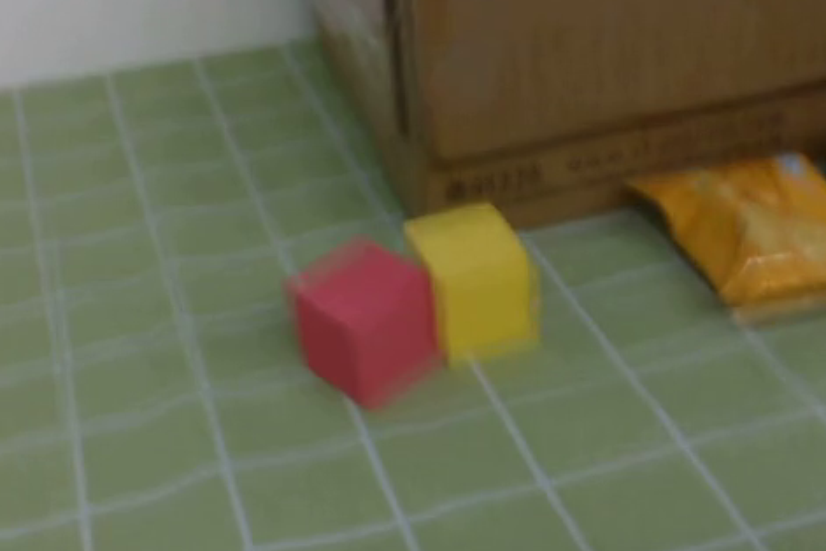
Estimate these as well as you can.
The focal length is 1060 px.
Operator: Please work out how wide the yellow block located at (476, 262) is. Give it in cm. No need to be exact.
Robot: 4 centimetres
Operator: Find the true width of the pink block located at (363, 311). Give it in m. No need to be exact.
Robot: 0.06 metres
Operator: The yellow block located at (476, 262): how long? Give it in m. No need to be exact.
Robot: 0.06 metres
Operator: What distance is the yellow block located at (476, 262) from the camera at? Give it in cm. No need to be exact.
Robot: 38 centimetres
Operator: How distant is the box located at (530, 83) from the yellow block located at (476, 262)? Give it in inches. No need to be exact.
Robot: 3 inches
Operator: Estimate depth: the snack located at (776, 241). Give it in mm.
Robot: 405 millimetres
